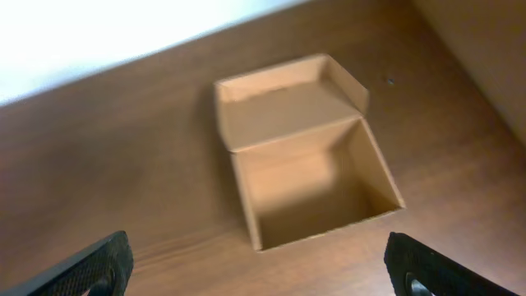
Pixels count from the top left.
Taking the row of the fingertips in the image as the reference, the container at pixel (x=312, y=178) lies above it.
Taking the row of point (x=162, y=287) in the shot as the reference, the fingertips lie above it.
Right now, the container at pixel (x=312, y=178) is 363 mm from the gripper tips.
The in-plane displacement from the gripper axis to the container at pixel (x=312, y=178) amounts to 85 mm to the right and 161 mm down.
